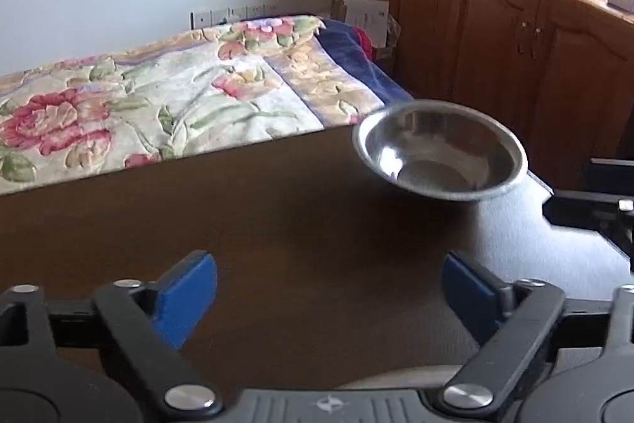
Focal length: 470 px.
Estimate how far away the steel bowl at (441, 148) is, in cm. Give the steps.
Real span ~ 13.4 cm
Opposite edges: (354, 127), (524, 173)
Apparent span = sqrt((524 - 354)**2 + (173 - 127)**2) = 176 px
Depth = focal length * real span / apparent span = 470 * 13.4 / 176 = 35.8 cm
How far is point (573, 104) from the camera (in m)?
1.23
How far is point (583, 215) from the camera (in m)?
0.21
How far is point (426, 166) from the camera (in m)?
0.39
